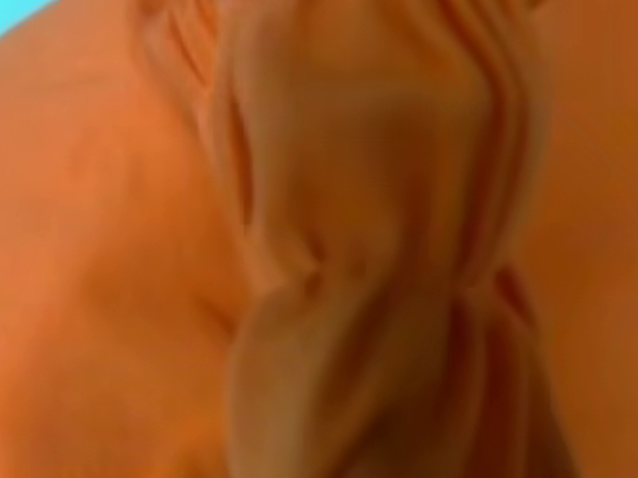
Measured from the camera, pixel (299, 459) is 3 in away.
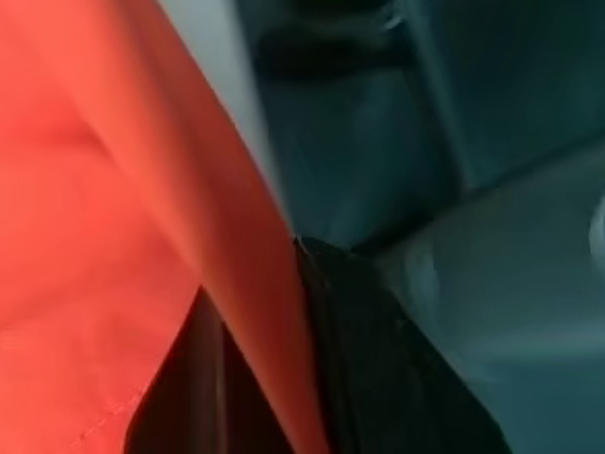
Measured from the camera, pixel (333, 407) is 3 in away.
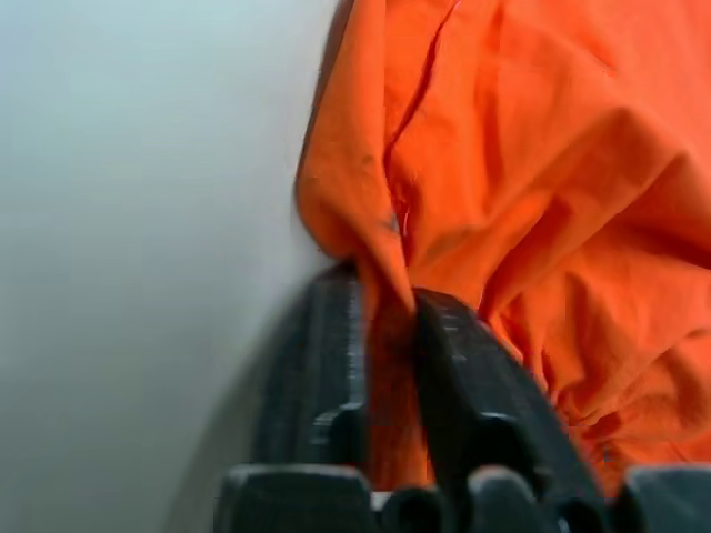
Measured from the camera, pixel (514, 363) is 3 in away.
